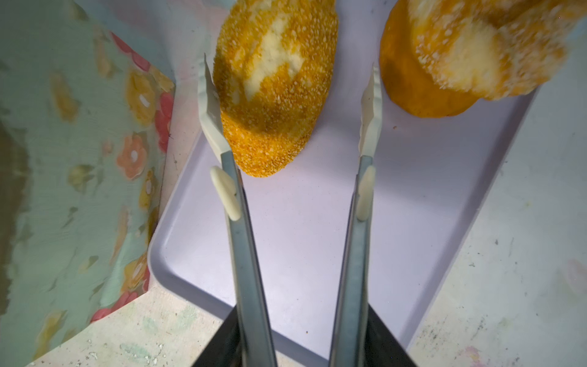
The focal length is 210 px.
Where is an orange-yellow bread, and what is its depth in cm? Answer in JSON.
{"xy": [412, 89], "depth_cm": 17.5}
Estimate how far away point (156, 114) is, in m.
0.19
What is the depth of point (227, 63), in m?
0.14
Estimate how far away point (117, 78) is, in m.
0.15
